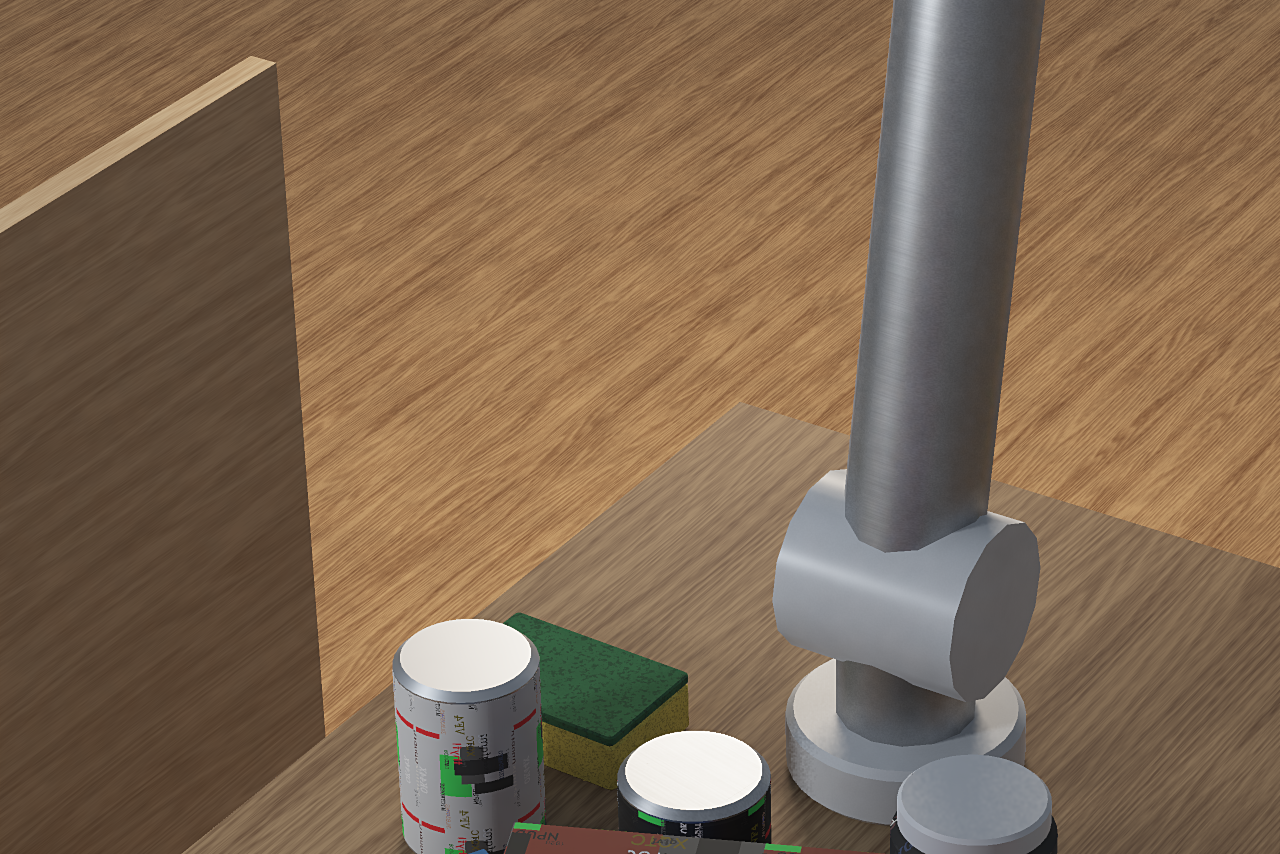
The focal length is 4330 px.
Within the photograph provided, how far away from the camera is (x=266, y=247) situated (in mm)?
2754

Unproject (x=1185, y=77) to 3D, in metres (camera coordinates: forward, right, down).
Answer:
(4.768, 0.601, -0.385)

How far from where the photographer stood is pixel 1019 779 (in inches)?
81.30

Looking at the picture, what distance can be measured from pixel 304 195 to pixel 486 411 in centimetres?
50.4

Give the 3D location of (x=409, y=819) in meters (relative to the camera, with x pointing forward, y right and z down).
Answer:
(2.200, -0.117, 0.200)

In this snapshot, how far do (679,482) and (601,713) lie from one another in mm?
292

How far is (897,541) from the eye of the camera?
2.171 metres

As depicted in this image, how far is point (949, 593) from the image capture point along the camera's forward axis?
215.5 centimetres

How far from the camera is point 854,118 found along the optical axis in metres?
4.700

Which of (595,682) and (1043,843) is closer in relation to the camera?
(1043,843)

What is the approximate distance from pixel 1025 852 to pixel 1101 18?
116.69 inches

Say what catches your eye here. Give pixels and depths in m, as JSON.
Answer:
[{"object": "can", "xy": [468, 736], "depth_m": 2.152}]

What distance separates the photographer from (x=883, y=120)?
6.958 ft

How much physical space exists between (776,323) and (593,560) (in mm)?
1877

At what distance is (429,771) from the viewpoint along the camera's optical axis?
7.118ft

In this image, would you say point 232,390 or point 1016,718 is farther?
point 232,390

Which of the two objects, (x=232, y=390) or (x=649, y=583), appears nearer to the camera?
(x=649, y=583)

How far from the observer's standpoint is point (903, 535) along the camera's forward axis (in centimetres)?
216.9
